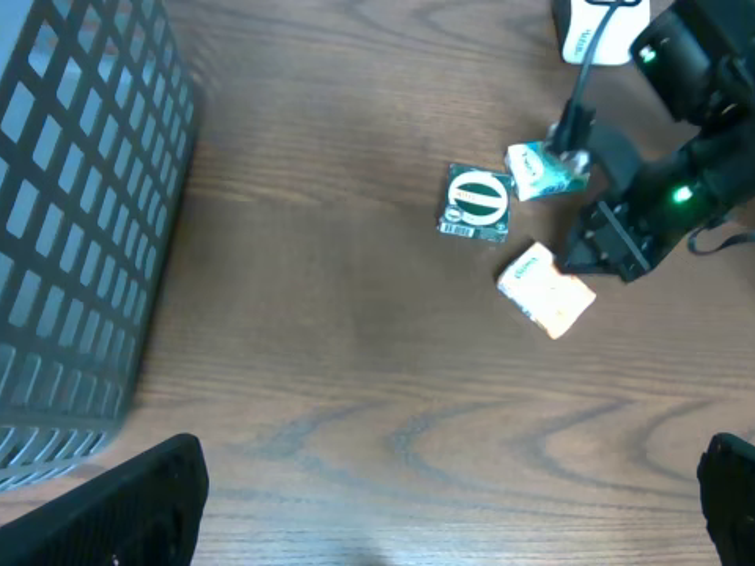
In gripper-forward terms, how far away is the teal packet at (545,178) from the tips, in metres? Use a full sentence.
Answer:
Moving straight along its axis, the tool tip reaches the level of the teal packet at (545,178) after 0.415 meters.
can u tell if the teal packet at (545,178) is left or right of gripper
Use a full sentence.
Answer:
To line up with the teal packet at (545,178), the gripper must shift right.
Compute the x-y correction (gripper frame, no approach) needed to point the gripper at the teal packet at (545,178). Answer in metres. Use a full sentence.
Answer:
The alignment correction needed for the teal packet at (545,178) in the gripper frame is 0.091 meters right and 0.053 meters down.
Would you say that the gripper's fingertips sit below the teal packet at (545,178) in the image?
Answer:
Yes.
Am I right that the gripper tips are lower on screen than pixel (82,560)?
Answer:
No.
